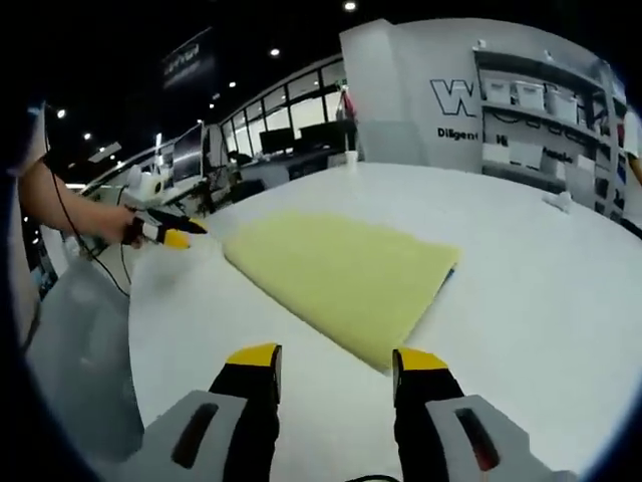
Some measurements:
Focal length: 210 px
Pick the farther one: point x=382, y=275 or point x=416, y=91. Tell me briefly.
Point x=416, y=91 is farther.
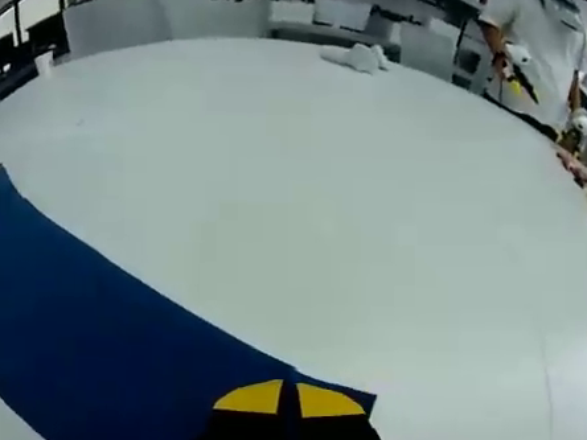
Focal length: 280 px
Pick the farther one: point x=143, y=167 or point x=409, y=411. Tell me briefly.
Point x=143, y=167 is farther.
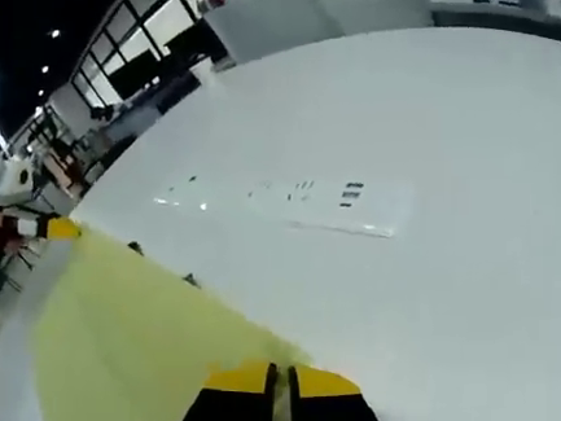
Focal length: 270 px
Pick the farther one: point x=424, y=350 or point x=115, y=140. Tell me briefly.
Point x=115, y=140 is farther.
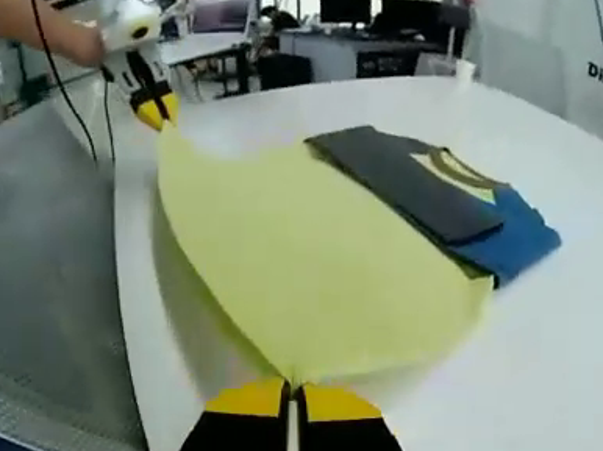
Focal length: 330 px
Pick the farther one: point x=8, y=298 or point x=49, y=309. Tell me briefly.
Point x=49, y=309 is farther.
